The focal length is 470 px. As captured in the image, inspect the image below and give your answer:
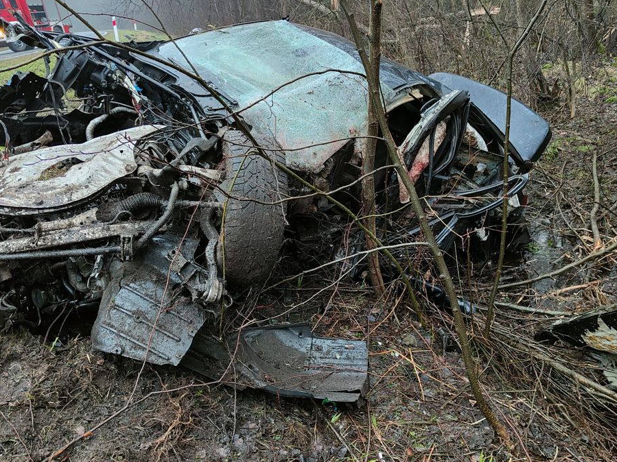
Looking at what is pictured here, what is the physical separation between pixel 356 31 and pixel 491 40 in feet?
17.3

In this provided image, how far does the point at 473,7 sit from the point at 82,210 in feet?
23.7

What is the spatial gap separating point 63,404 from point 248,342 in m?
0.88

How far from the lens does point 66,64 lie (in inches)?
141

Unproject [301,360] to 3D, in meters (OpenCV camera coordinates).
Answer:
(-0.04, 0.67, 2.50)

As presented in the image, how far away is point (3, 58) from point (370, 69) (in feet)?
51.8

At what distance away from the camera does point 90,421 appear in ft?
6.98

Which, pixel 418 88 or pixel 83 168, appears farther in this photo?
pixel 418 88

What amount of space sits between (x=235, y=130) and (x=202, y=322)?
3.35ft

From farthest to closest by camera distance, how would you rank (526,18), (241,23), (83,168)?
(526,18), (241,23), (83,168)

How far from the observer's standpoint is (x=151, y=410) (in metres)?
2.21

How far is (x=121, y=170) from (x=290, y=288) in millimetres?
1215

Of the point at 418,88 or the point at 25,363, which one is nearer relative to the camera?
the point at 25,363

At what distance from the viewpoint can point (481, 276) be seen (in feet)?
11.7

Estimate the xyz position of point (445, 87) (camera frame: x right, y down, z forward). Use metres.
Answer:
(1.20, -1.27, 4.12)

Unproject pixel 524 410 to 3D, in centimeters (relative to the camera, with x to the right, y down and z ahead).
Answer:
(106, 88, 236)

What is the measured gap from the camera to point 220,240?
7.63 ft

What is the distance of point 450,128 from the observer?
3242 mm

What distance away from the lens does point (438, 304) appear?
3.07 m

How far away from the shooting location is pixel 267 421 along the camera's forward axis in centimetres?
229

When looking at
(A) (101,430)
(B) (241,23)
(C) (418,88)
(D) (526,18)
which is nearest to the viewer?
(A) (101,430)

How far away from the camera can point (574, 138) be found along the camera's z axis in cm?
581
